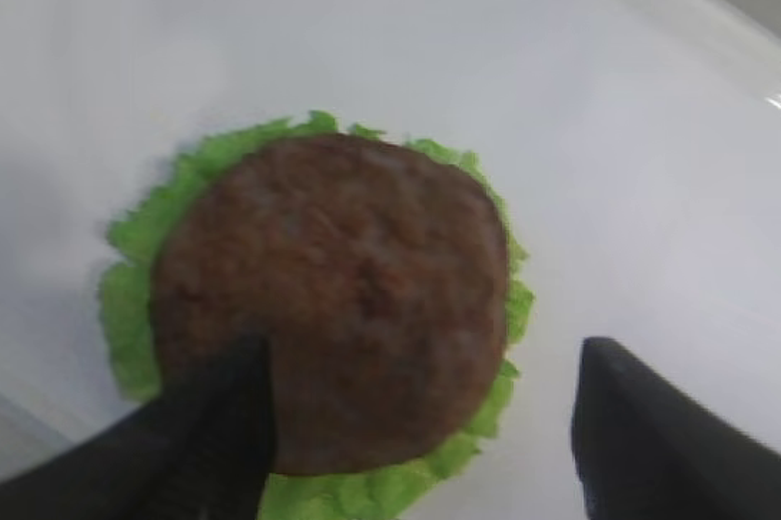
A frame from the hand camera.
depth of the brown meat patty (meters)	0.176
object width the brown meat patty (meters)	0.090
